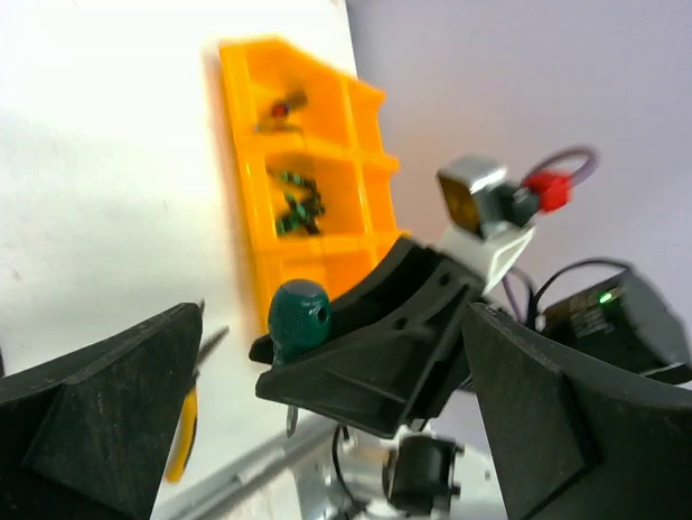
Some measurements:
lens-to-green screwdriver at x=299, y=318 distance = 23.1 cm.
closer to camera (the yellow tray at x=250, y=213 vs the point at x=582, y=196) = The yellow tray at x=250, y=213.
depth to the point at x=638, y=253 = 65.5 cm.
distance camera to the point at x=94, y=107 = 38.2 cm.
farther from camera (the point at x=99, y=234 vs the point at x=642, y=48) = The point at x=642, y=48.
